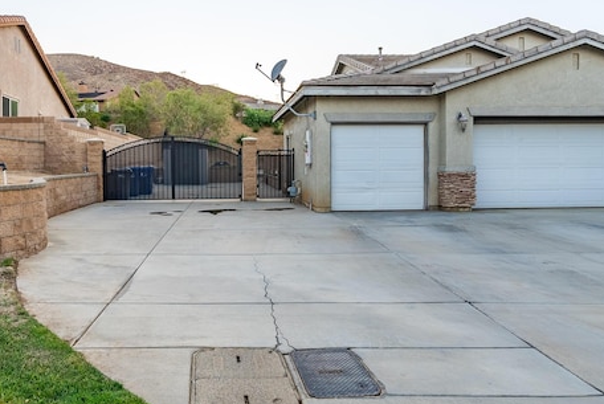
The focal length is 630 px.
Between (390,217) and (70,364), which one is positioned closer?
(70,364)

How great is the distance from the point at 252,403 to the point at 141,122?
52056 millimetres

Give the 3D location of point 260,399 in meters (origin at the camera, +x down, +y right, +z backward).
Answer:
(1.33, -0.28, -4.23)

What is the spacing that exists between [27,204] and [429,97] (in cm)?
1133

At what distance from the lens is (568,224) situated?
1390 centimetres

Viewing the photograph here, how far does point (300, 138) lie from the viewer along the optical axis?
20797 millimetres

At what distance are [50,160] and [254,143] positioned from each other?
21.8 ft

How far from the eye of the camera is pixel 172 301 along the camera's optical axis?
22.9ft

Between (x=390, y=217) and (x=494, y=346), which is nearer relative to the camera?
(x=494, y=346)

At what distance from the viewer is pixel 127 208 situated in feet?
61.3

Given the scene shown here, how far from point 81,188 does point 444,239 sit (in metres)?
11.7

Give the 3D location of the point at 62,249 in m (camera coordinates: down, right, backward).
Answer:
(0.78, -3.89, -10.34)

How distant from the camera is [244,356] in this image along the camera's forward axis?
16.8 feet

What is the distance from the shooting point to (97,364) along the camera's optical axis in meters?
4.82

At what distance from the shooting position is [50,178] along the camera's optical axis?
51.8 ft

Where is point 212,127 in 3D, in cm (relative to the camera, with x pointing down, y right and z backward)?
(-594, -717, -5104)

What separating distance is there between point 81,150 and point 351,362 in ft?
58.7

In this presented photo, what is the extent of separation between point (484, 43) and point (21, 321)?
1903 centimetres

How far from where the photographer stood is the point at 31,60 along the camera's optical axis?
26930 mm

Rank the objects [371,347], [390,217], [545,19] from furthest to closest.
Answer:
[545,19] > [390,217] > [371,347]

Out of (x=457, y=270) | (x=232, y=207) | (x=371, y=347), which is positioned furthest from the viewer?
(x=232, y=207)

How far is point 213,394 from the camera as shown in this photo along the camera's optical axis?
4.30 m

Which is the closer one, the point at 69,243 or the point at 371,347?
the point at 371,347
